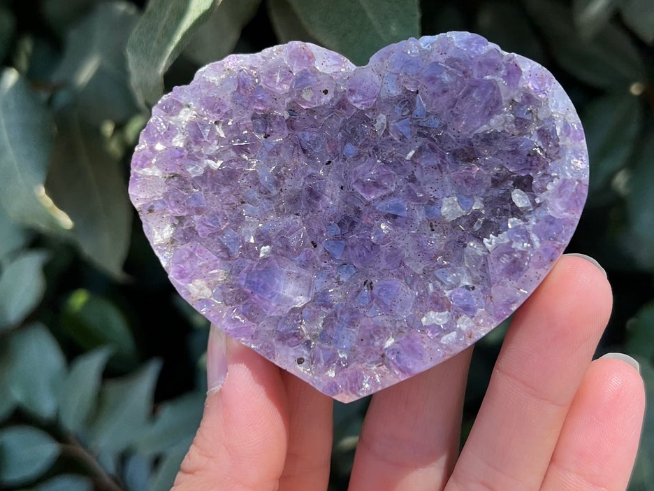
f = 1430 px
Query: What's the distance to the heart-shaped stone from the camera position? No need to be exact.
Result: 26 cm
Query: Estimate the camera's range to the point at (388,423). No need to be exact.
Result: 29 cm
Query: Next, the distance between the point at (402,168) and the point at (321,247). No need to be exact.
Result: 2 cm
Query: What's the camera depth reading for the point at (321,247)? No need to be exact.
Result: 26 cm
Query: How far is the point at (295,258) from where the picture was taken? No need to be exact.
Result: 26 cm
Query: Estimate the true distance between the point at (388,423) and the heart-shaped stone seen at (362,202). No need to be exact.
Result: 5 cm
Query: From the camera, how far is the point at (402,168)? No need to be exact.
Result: 26 cm
